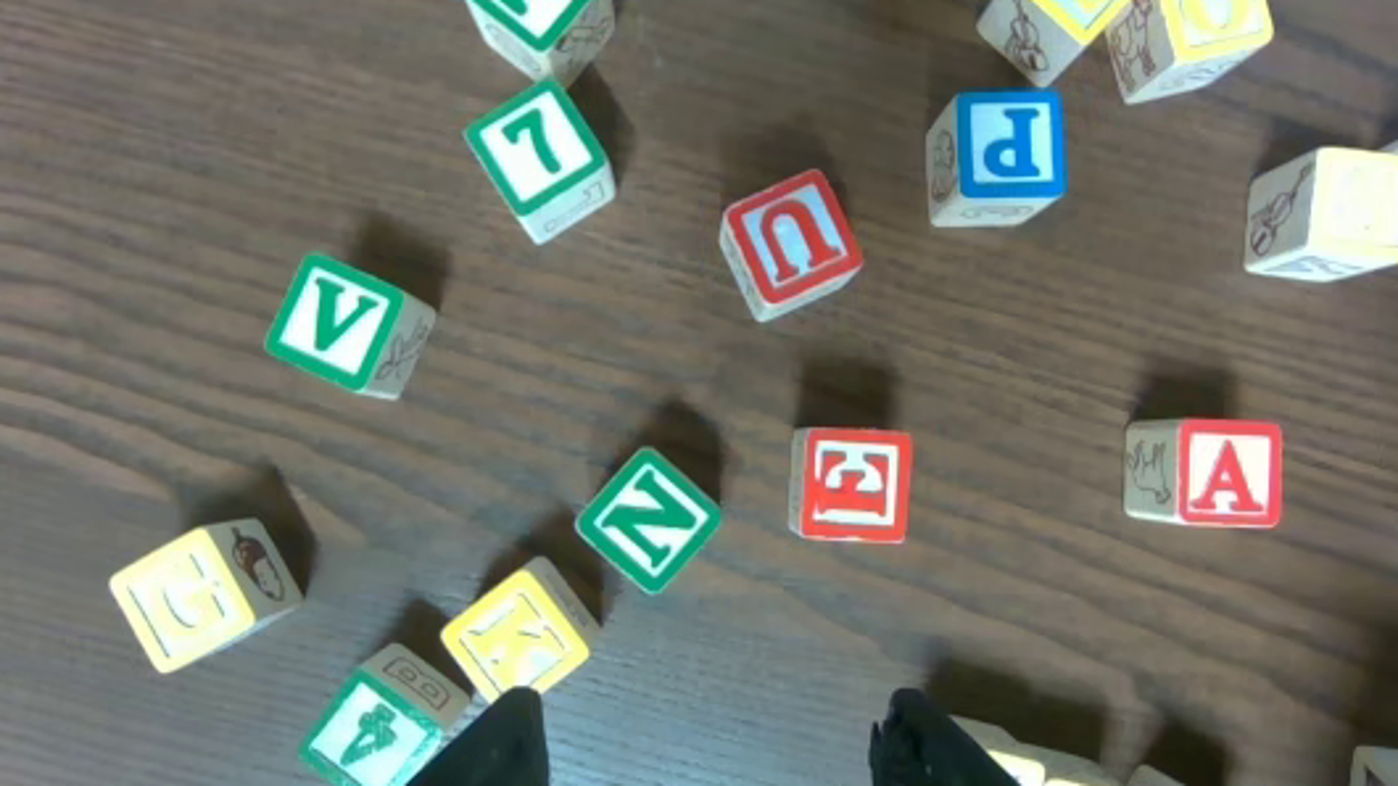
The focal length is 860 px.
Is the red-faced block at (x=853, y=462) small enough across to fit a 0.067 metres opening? yes
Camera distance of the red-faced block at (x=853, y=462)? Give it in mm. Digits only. 234
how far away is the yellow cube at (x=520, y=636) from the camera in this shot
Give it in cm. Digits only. 23.0
